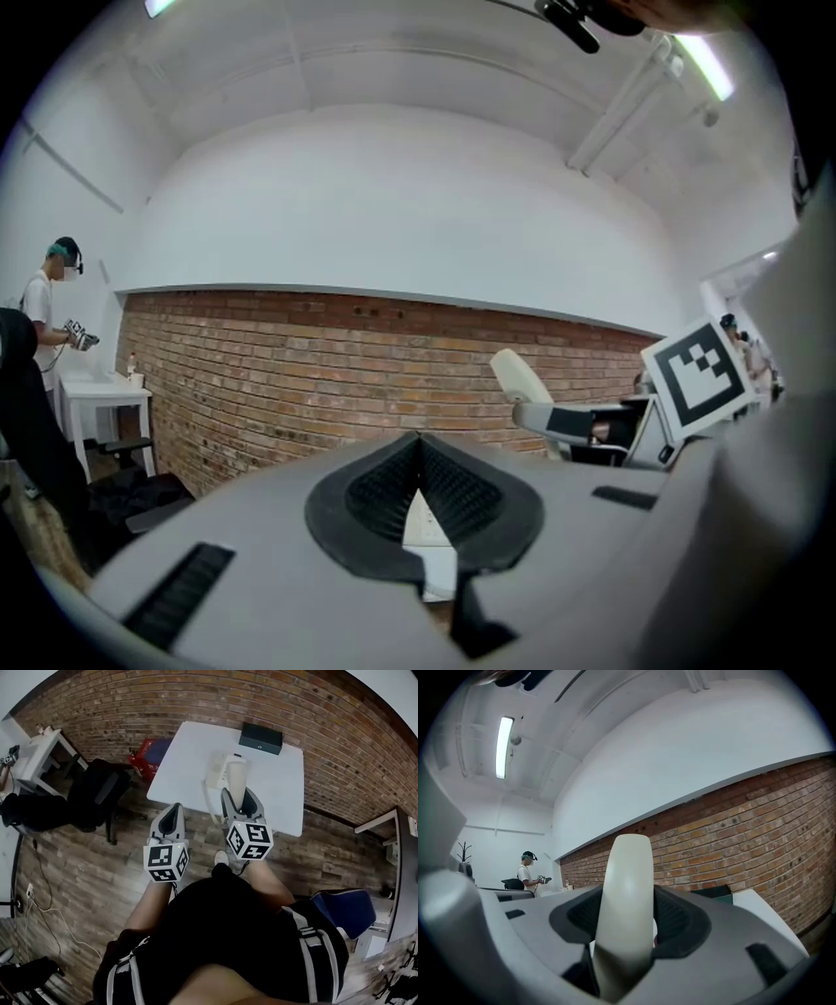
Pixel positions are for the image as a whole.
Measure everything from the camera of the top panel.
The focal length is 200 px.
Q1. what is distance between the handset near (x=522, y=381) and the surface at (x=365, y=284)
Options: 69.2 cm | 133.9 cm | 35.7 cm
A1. 69.2 cm

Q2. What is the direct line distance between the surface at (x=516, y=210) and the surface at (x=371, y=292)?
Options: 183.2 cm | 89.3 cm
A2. 89.3 cm

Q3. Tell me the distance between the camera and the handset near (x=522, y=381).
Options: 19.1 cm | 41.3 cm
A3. 19.1 cm

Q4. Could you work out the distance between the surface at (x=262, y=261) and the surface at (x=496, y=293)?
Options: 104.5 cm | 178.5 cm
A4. 104.5 cm

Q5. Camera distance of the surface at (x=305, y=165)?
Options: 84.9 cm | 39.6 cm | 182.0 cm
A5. 84.9 cm

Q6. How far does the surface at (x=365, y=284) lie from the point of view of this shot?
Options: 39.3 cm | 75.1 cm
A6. 75.1 cm

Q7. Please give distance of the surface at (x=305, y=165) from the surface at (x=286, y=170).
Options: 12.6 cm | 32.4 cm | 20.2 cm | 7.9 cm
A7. 12.6 cm

